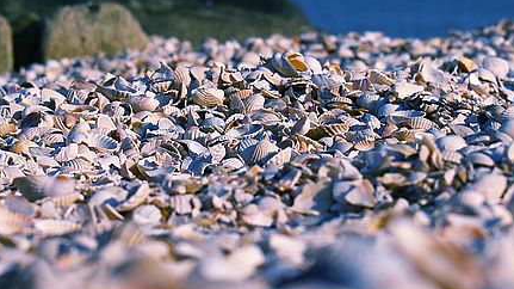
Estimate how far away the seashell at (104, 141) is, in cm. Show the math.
Edges: (87, 138), (118, 147)
Physical size ~ 11.9 cm
Apparent size = sqrt((118 - 87)**2 + (147 - 138)**2) = 32 px
Focal length ~ 1000 px
Depth = focal length * physical size / apparent size = 1000 * 11.9 / 32 = 371.9 cm
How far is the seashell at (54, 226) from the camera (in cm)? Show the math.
Edges: (33, 227), (81, 227)
Physical size ~ 12.6 cm
Apparent size = 81 - 33 = 48 px
Depth = focal length * physical size / apparent size = 1000 * 12.6 / 48 = 262.5 cm
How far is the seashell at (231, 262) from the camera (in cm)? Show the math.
Edges: (200, 275), (264, 255)
Physical size ~ 13.7 cm
Apparent size = sqrt((264 - 200)**2 + (275 - 255)**2) = 67 px
Depth = focal length * physical size / apparent size = 1000 * 13.7 / 67 = 204.5 cm
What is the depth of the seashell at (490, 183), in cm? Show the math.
Edges: (470, 186), (507, 186)
Physical size ~ 10.1 cm
Apparent size = 507 - 470 = 37 px
Depth = focal length * physical size / apparent size = 1000 * 10.1 / 37 = 273.0 cm
